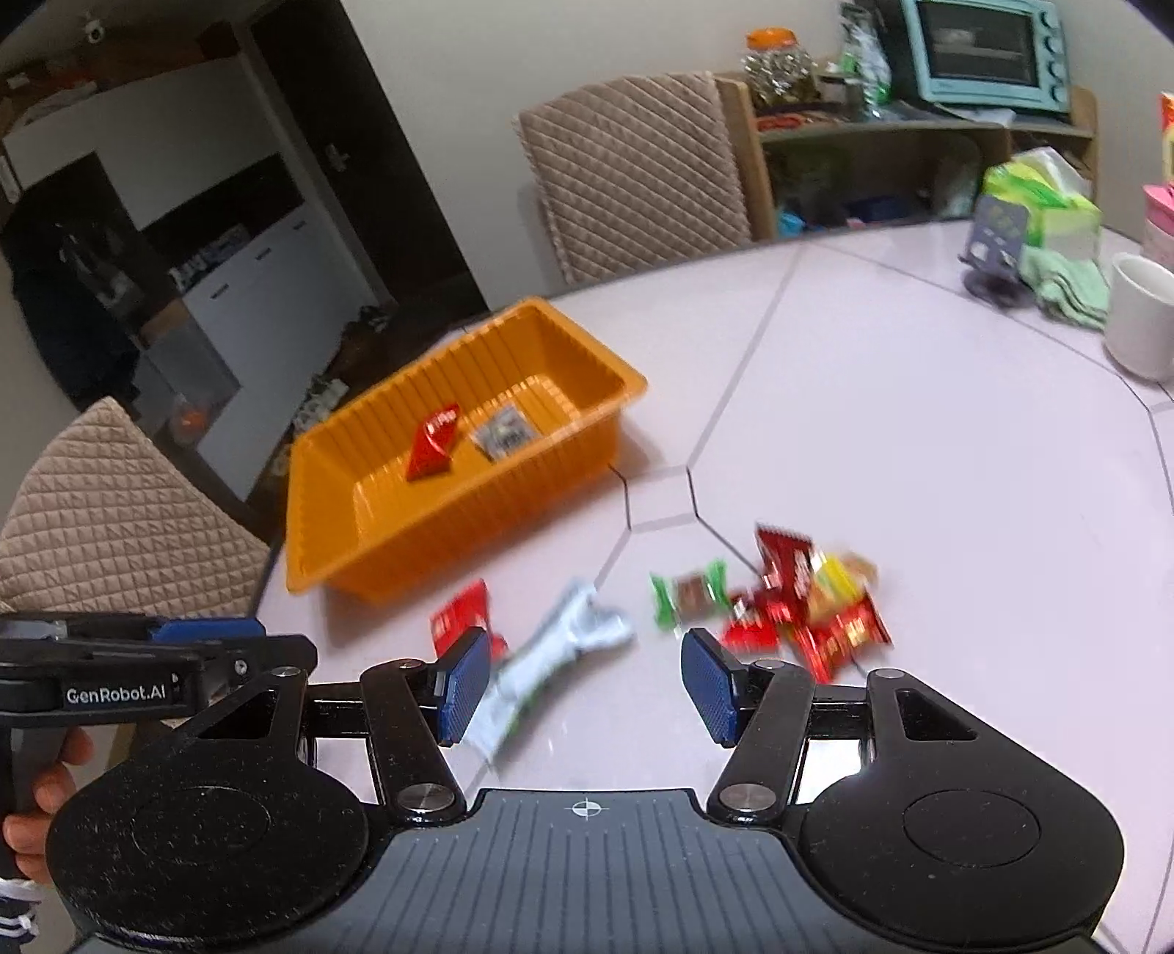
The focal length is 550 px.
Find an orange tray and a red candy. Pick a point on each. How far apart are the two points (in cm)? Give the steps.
Orange tray: at (352, 465), depth ≈ 48.9 cm
Red candy: at (430, 459), depth ≈ 44.7 cm
Offset in the image plane ≈ 9.1 cm
Depth offset = 48.9 - 44.7 = 4.2 cm
Total distance = √(offset in the image plane² + depth offset²) = √(9.1² + 4.2²) = 10.0 cm
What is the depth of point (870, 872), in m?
0.041
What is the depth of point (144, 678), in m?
0.125
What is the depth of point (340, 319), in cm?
273.3
